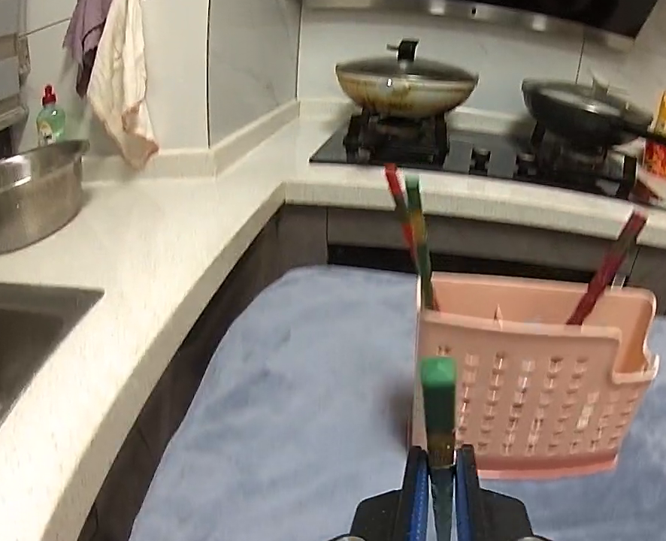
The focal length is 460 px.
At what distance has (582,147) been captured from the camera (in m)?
0.93

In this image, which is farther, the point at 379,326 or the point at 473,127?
the point at 473,127

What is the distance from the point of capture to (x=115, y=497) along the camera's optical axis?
338 millimetres

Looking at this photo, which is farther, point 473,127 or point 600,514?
point 473,127

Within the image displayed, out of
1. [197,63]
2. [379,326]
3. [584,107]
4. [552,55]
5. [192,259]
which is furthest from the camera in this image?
[552,55]

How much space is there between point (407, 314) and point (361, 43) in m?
0.96

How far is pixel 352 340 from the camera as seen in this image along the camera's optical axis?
49.2 cm

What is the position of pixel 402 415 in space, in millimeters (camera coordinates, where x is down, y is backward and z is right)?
(129, -394, 60)

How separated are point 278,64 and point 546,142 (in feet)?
2.27

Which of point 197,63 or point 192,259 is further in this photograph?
point 197,63

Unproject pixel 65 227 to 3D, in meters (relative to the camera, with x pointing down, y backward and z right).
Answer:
(-0.087, -0.683, -0.453)

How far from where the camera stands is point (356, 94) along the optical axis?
94.2 centimetres

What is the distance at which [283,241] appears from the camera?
0.87 metres

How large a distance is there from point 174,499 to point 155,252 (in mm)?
337

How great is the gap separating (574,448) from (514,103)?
112.5 centimetres

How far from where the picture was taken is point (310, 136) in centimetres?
110.0

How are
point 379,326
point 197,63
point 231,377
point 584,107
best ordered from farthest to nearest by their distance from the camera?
point 584,107 > point 197,63 > point 379,326 > point 231,377

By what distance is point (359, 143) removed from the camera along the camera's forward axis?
974mm

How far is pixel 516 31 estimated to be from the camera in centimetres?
109.1

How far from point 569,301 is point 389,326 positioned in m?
0.23

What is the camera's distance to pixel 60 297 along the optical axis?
496 mm

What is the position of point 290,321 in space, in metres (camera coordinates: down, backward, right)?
(0.057, -0.529, -0.049)

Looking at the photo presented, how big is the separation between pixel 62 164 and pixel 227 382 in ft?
1.55
